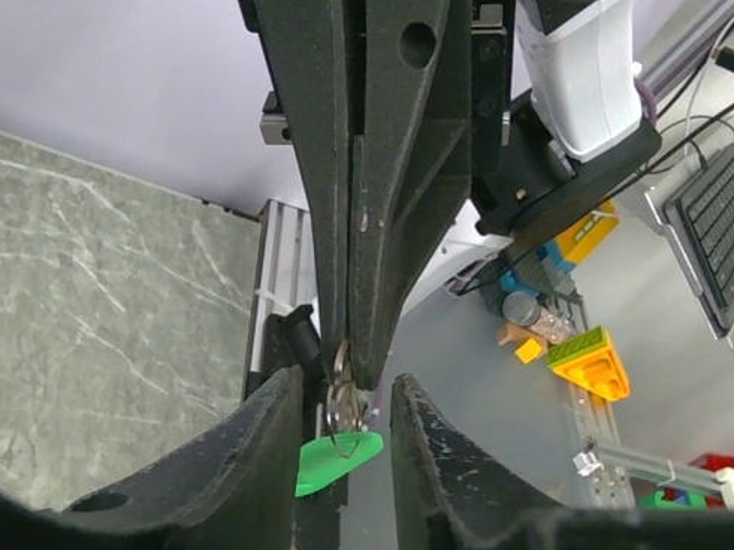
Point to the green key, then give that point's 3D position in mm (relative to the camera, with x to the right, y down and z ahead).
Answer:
[334,464], at (-8, 46, 156)

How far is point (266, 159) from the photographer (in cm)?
84.1

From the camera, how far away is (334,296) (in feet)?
0.506

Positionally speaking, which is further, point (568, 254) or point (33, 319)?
point (568, 254)

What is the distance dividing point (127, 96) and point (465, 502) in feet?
2.568

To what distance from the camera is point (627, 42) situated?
13.93 inches

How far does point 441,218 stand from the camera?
0.188 meters

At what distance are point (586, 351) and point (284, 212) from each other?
485mm

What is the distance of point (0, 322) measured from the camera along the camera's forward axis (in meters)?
0.620

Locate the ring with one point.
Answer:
(341,408)

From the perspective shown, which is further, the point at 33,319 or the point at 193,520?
the point at 33,319

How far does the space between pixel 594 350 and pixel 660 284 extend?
47.2cm

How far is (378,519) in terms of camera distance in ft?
2.264

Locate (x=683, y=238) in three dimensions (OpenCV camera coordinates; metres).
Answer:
(0.318, -0.036, 0.644)

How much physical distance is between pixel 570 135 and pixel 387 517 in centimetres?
46.2

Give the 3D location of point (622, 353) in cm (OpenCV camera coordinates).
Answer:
(61.0, 18.8, 152.4)

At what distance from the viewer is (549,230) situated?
500 mm

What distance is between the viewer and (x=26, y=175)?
732mm

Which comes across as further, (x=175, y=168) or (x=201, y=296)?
(x=175, y=168)
